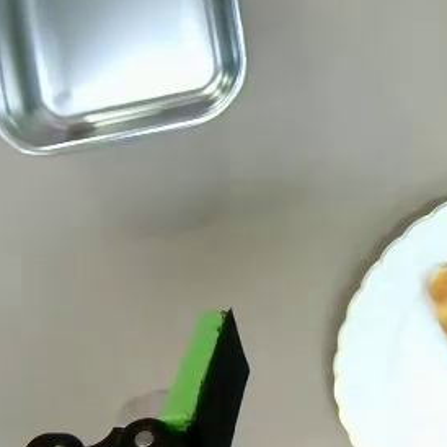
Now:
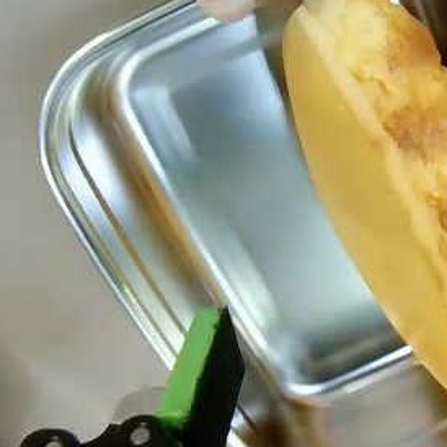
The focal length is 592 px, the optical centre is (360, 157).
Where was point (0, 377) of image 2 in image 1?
out of view
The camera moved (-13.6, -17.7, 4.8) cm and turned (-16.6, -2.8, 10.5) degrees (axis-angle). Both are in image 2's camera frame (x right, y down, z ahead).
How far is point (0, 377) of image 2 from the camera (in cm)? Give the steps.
Match in image 1: out of view, so can't triangulate
Depth ≈ 20.9 cm
